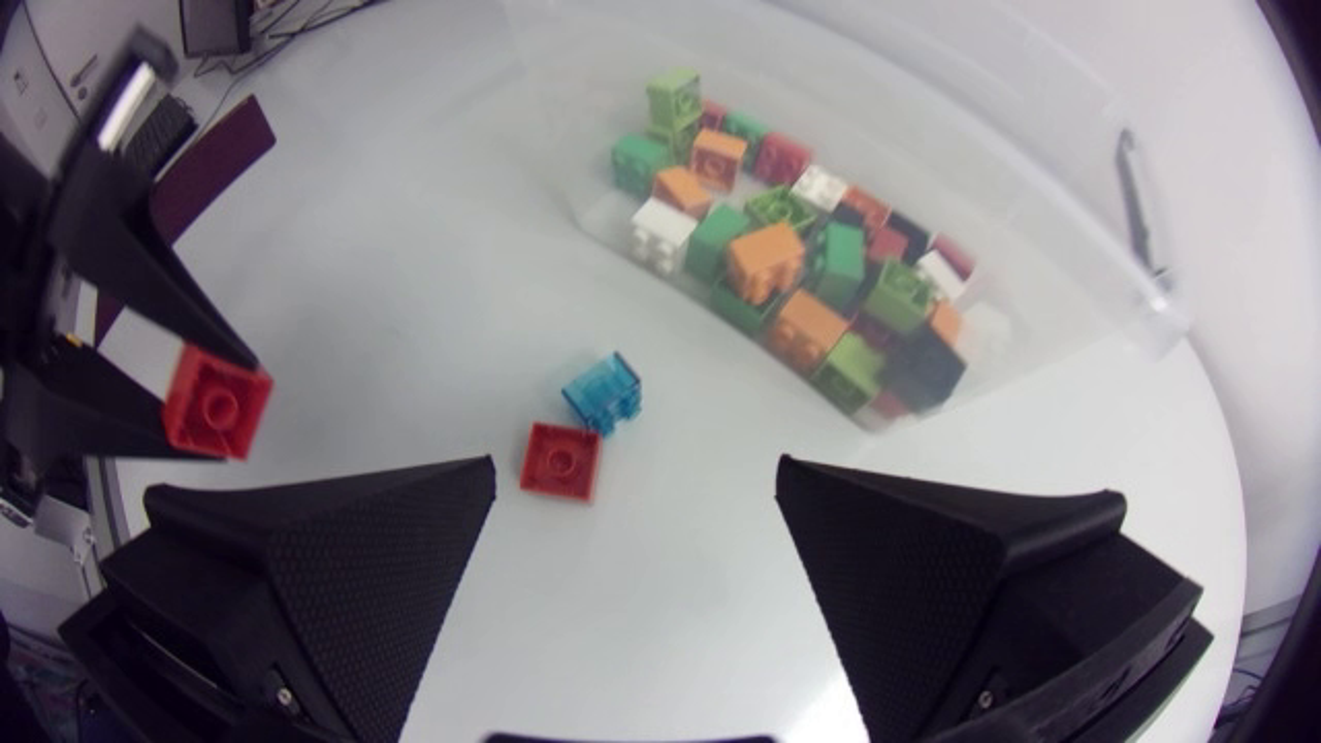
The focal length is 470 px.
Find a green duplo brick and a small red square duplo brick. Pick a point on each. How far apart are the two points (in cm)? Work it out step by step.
Green duplo brick: pixel (847, 378), depth ≈ 20.7 cm
Small red square duplo brick: pixel (562, 455), depth ≈ 20.9 cm
Offset in the image plane ≈ 13.8 cm
Depth offset = 20.9 − 20.7 = 0.2 cm
Straight-line distance = √(offset in the image plane² + depth offset²) = √(13.8² + 0.2²) = 13.8 cm
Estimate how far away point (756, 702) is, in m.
0.169
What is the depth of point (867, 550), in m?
0.066
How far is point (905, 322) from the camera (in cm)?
15.1
